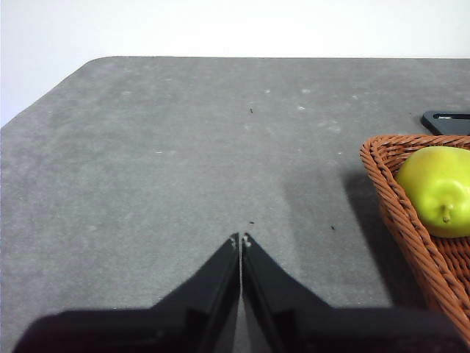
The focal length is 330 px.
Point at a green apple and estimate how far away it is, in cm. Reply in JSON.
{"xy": [433, 176], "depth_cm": 23.8}
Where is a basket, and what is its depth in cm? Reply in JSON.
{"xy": [438, 260], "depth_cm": 18.9}
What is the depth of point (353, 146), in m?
0.421
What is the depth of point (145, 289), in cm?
24.8
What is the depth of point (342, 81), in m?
0.610
